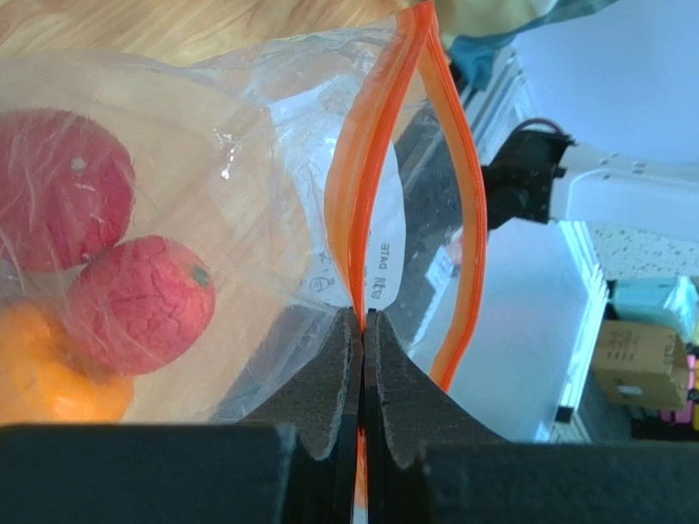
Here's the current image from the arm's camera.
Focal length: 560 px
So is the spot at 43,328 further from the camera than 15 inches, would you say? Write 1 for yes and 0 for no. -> 0
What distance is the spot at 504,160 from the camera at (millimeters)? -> 528 millimeters.
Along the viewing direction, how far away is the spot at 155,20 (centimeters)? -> 37.6 centimeters.
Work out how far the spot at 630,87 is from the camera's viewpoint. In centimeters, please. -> 75.9 centimeters.
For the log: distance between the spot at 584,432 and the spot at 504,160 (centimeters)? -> 59.6 centimeters.
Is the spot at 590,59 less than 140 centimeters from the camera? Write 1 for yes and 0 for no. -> 1
